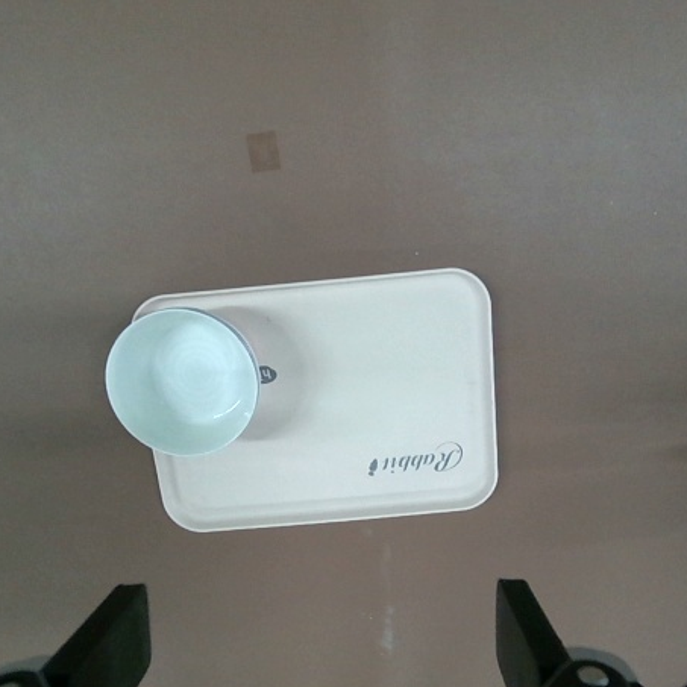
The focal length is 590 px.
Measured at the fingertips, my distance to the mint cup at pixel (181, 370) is 365 millimetres.
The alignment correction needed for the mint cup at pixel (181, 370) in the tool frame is 143 millimetres left and 33 millimetres up.
